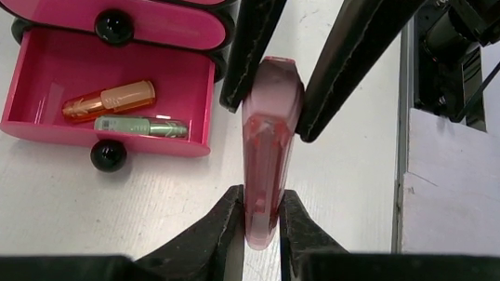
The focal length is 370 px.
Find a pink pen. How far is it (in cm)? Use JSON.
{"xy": [272, 105], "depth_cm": 8.1}
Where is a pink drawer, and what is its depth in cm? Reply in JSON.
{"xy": [64, 64], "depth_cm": 35.8}
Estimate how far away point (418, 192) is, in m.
0.42
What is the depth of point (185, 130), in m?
0.36
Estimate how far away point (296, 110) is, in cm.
8.3
